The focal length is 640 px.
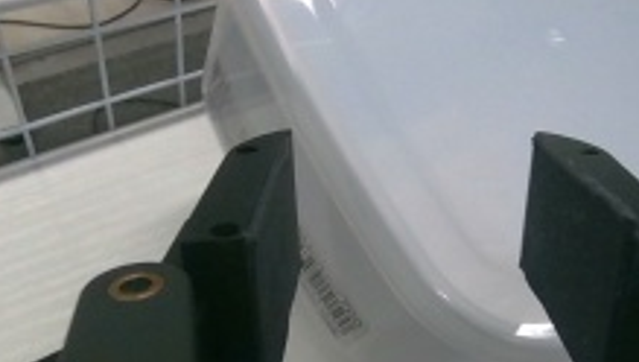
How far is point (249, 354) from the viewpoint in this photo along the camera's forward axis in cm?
8.5

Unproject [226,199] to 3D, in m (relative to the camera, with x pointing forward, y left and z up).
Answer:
(0.092, 0.013, -0.003)

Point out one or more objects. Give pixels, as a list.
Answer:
- white lidded container [509,100]

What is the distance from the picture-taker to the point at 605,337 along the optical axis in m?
0.082

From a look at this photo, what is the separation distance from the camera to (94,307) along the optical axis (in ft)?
0.242

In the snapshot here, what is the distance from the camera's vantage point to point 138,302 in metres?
0.074

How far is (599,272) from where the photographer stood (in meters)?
0.084

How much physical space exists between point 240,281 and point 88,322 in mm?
19

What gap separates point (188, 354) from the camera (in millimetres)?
66

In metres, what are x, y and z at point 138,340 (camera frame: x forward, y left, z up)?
(0.068, 0.019, -0.017)

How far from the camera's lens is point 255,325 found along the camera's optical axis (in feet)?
0.274

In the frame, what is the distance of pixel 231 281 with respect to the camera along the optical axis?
0.082 metres
